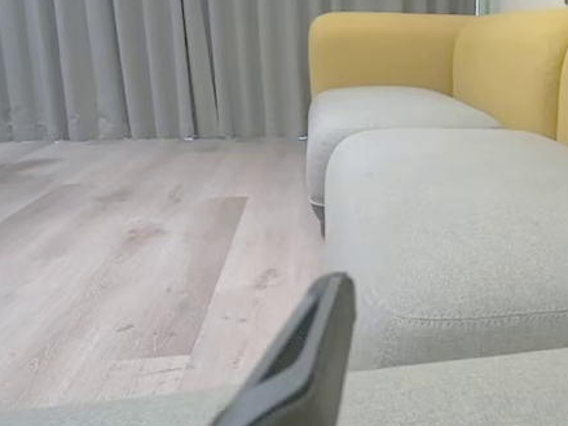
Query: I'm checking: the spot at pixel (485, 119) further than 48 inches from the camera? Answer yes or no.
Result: yes
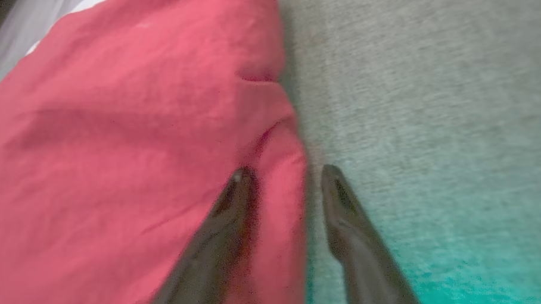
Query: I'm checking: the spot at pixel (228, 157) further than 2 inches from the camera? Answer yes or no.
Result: yes
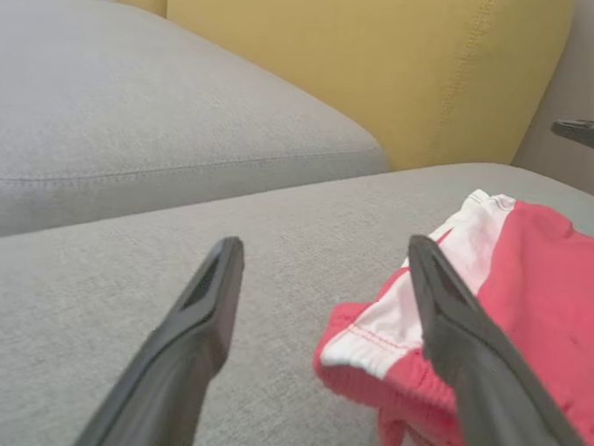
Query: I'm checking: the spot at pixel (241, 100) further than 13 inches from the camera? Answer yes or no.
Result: yes
